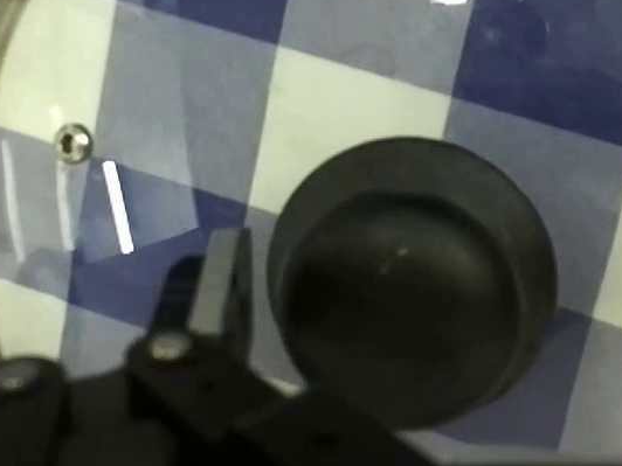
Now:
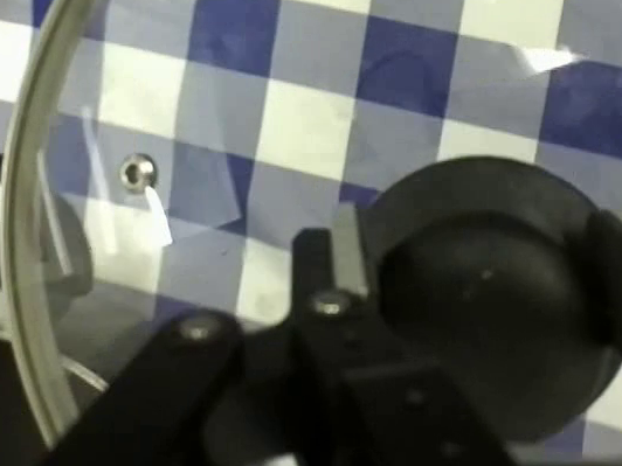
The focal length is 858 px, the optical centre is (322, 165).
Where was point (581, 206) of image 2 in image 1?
moved
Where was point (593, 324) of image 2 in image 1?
moved
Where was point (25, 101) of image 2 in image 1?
moved
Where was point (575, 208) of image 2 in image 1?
moved
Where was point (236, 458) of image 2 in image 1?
on the gripper
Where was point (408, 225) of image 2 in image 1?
moved
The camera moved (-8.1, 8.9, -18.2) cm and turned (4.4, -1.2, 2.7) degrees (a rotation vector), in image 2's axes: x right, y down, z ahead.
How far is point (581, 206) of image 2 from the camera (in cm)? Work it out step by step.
Same point in image 1: it moved, so can't triangulate
Depth ≈ 16.8 cm
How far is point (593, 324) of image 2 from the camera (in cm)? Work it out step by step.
Same point in image 1: it moved, so can't triangulate
Depth ≈ 15.3 cm
